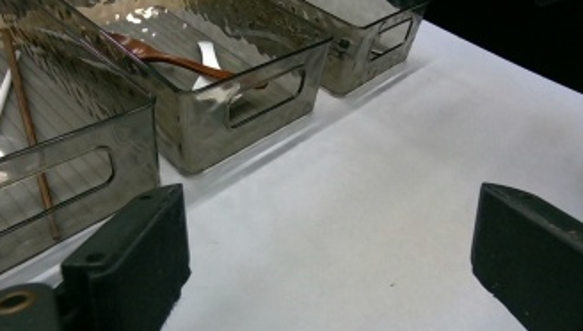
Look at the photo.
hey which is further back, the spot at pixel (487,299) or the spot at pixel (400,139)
The spot at pixel (400,139) sits farther back.
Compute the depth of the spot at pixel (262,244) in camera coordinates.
Somewhere near 26 cm.
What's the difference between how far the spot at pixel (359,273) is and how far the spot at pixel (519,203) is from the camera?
Approximately 17 cm.
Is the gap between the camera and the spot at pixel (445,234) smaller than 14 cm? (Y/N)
N.
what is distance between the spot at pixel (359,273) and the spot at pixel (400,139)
Around 16 cm, point to point.
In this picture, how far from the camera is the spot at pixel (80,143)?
I'd estimate 20 cm.
